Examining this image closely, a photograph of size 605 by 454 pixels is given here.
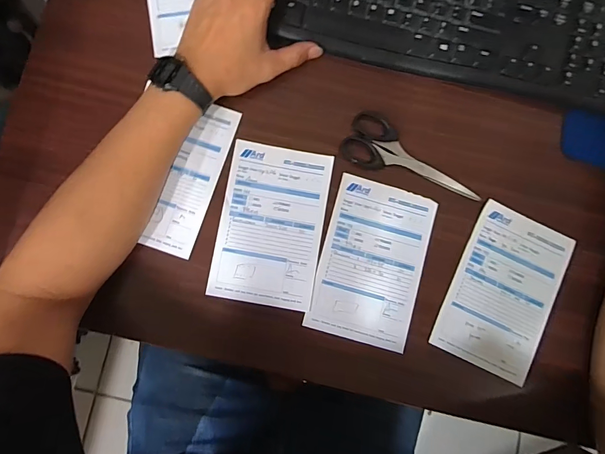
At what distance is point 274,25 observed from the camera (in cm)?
40.5

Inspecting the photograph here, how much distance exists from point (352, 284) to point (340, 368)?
0.492ft

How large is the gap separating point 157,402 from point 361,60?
0.499 m

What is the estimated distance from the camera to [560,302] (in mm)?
432

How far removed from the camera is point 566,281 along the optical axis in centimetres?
43.3

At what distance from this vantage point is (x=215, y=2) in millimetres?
362

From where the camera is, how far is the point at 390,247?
414 mm

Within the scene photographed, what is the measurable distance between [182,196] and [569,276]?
41.4 cm

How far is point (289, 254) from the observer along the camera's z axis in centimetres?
39.9

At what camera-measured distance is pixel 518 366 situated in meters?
0.419

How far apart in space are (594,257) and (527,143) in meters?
0.138

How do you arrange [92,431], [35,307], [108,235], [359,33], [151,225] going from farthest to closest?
[92,431]
[359,33]
[151,225]
[108,235]
[35,307]

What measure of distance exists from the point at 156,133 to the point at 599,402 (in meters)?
0.492

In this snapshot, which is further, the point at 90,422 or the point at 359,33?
the point at 90,422

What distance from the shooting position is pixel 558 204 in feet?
1.484

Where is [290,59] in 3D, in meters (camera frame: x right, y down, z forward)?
(-0.014, -0.174, 0.402)

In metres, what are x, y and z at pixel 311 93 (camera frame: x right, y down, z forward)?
(0.008, -0.144, 0.421)

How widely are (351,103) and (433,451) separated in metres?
1.084

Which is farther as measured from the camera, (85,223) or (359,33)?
(359,33)

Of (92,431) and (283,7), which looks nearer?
(283,7)

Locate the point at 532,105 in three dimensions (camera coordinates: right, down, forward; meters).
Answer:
(0.247, -0.132, 0.443)

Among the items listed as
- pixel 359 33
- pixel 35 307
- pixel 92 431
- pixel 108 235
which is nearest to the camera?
pixel 35 307

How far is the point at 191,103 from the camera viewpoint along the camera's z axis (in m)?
0.355
